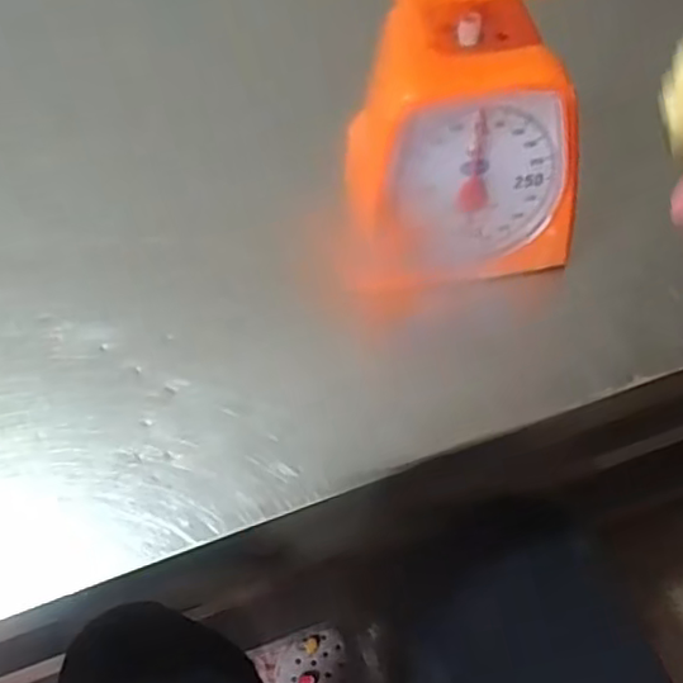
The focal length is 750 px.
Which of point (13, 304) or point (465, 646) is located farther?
point (465, 646)

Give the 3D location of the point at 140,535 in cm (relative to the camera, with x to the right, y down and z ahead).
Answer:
(-10.6, 10.4, 38.1)

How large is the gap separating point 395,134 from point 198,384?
0.558 feet

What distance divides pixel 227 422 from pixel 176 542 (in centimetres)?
7.5

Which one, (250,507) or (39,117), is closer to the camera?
(250,507)

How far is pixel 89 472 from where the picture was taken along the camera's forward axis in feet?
1.305

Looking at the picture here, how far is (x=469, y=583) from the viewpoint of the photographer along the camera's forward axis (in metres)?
0.560

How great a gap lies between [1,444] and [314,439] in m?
0.174

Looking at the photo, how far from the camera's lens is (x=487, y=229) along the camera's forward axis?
17.40 inches

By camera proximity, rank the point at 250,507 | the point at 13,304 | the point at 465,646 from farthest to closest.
the point at 465,646
the point at 13,304
the point at 250,507

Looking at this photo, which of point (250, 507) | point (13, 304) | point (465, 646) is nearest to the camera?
point (250, 507)

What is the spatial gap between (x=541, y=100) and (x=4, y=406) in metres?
0.328

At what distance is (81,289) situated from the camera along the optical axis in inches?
18.57

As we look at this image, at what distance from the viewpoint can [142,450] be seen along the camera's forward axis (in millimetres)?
405

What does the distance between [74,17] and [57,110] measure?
10.3 centimetres

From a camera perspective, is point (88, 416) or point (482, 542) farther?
point (482, 542)

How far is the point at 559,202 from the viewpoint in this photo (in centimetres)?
43.1

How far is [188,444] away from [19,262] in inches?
6.85

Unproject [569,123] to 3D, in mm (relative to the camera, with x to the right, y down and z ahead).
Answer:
(112, -104, 401)

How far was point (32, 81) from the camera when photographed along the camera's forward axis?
0.578 meters

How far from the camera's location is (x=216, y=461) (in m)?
0.405

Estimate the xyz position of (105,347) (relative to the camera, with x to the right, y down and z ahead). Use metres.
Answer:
(-0.140, 0.007, 0.444)

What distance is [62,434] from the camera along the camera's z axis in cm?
41.1
